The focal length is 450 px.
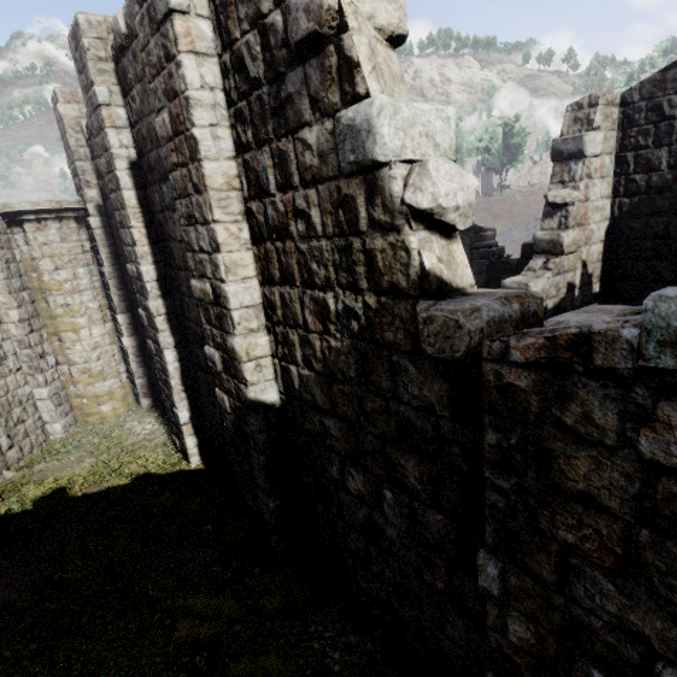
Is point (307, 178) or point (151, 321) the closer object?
point (307, 178)

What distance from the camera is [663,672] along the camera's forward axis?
1.98 meters

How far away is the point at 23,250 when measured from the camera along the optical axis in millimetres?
12664

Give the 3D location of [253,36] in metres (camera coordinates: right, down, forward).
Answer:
(-0.77, -2.78, 4.55)

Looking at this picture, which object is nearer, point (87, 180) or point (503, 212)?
point (87, 180)

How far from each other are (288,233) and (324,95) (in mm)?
1373

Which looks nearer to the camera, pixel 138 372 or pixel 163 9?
pixel 163 9

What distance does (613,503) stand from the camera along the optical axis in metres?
2.06

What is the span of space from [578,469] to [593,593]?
72 cm

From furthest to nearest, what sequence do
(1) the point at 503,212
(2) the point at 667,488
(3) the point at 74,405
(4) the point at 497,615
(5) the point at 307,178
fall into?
(1) the point at 503,212 → (3) the point at 74,405 → (5) the point at 307,178 → (4) the point at 497,615 → (2) the point at 667,488

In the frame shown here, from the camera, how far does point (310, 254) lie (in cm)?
461

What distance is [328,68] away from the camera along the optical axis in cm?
376

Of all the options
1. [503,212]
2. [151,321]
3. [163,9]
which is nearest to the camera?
[163,9]

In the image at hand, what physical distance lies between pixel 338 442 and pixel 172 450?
729 cm

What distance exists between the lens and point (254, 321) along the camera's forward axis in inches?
228

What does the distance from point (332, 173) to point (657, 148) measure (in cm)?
947

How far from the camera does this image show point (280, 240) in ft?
16.6

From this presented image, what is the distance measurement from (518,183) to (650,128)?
214 feet

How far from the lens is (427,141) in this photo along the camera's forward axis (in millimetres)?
3565

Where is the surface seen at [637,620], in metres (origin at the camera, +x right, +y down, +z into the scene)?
(1.49, 1.41, 2.06)

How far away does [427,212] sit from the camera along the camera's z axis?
3310 mm

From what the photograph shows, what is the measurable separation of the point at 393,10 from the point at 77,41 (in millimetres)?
7247

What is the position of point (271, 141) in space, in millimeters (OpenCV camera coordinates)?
(-642, -1915, 4713)
